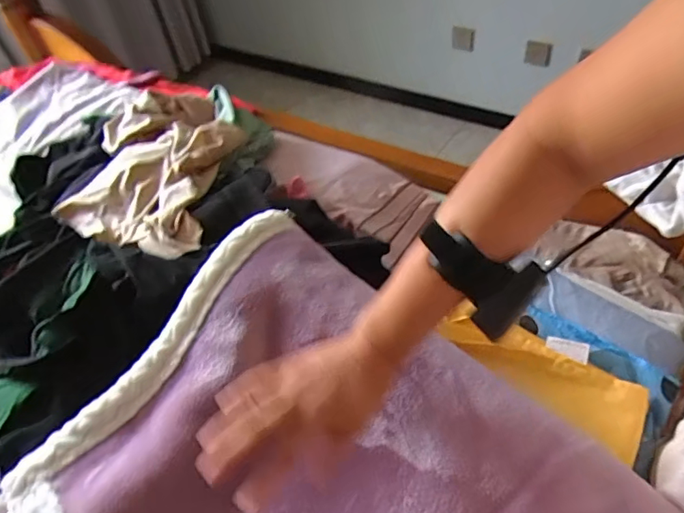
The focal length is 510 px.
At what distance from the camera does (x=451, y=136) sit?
2.255m

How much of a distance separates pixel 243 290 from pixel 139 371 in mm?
133

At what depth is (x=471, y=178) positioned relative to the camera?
1.353 feet

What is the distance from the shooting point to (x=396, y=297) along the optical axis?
0.424m

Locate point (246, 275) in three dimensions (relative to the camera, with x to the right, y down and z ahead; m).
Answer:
(-0.099, 0.020, 0.537)

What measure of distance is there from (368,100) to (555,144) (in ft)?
7.108

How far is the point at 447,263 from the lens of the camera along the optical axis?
1.357ft

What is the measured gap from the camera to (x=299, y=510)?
45.0cm

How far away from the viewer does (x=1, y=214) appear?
41.31 inches

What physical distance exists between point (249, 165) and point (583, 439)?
682 millimetres

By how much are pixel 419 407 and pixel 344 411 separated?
89 millimetres

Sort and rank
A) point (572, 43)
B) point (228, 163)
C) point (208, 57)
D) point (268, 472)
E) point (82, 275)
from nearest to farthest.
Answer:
point (268, 472), point (82, 275), point (228, 163), point (572, 43), point (208, 57)

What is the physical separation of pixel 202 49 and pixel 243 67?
200mm

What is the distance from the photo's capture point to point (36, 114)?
3.614 ft

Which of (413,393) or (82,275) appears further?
(82,275)

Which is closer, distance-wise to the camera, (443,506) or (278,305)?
(443,506)

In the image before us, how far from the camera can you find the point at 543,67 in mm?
1932

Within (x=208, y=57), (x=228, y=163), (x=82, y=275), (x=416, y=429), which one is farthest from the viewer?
(x=208, y=57)

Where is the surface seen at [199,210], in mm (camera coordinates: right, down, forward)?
(-193, -62, 705)

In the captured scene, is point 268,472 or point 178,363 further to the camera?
point 178,363

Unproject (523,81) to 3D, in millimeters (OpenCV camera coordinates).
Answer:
(720, -693, 2017)

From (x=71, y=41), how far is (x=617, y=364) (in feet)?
4.868

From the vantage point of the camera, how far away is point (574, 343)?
601mm
